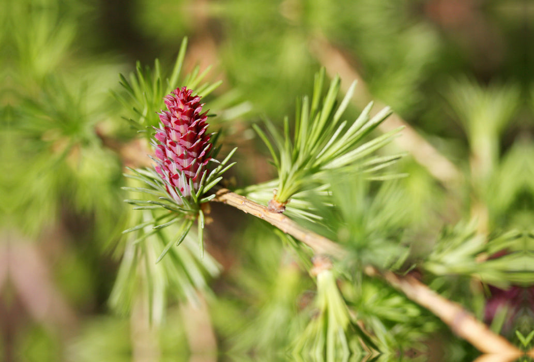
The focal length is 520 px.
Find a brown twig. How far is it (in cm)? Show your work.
Position in the image: (395, 280)
Endpoints: (220, 191), (521, 352)
Span in pixels = √((521 − 220)² + (352 − 191)²) = 341 px
Actual span ≈ 7.6 cm
Distance from the camera = focal length × actual span ÷ span in pixels = 520 × 7.6 ÷ 341 = 11.6 cm
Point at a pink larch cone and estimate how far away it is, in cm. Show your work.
Position in the image: (182, 143)
Endpoints: (181, 202), (184, 86)
Span in pixels = √((184 − 181)² + (202 − 86)²) = 116 px
Actual span ≈ 2.3 cm
Distance from the camera = focal length × actual span ÷ span in pixels = 520 × 2.3 ÷ 116 = 10.3 cm
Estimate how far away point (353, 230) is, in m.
0.110
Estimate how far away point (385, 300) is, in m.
0.129
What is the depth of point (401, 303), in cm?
12.8
